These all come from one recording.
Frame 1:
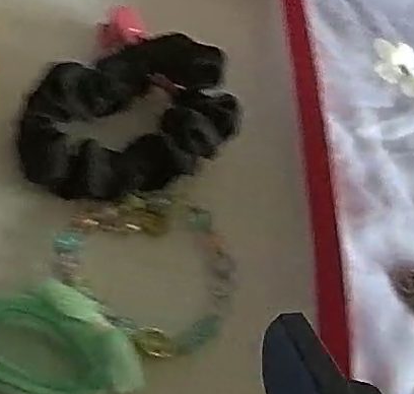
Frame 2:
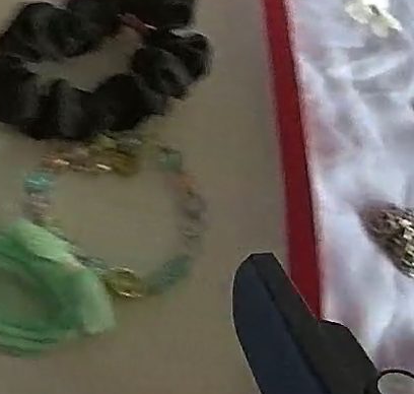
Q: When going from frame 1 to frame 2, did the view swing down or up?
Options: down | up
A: down
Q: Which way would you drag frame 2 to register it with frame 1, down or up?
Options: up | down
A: down
